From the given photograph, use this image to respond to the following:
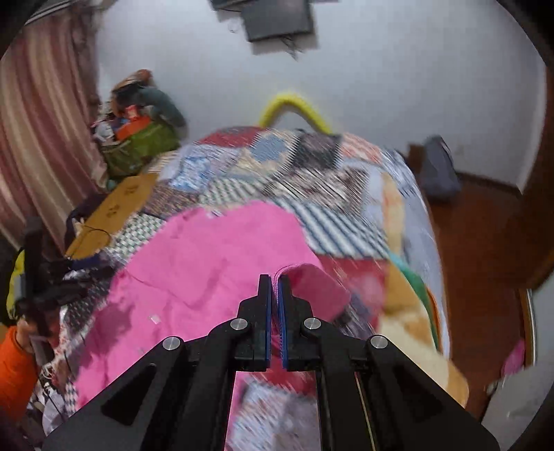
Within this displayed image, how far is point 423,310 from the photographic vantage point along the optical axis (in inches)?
9.49

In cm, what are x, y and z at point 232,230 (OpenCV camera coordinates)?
(-6.6, 0.0, 36.8)

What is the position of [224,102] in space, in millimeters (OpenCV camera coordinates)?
(-332, -924, 1331)

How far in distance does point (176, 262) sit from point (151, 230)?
306 mm

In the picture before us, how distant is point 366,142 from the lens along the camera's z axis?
2.056 ft

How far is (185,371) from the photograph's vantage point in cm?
6.0

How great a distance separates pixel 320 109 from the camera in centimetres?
121.0

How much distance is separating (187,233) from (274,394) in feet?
1.039

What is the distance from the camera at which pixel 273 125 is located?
1378 millimetres

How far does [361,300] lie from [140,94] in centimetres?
178.8

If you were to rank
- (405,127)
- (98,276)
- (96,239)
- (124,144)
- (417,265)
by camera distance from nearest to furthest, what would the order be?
(98,276) < (417,265) < (96,239) < (405,127) < (124,144)

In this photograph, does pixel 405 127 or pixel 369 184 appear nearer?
pixel 369 184

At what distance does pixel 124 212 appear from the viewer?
687mm

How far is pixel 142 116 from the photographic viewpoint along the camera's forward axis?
1.245 m

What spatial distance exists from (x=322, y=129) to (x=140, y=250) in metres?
1.292

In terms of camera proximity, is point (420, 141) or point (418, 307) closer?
point (418, 307)

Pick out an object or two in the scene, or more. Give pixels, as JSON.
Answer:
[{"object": "orange sleeve", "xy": [14, 361]}]

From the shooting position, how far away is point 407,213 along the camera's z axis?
41.5 centimetres
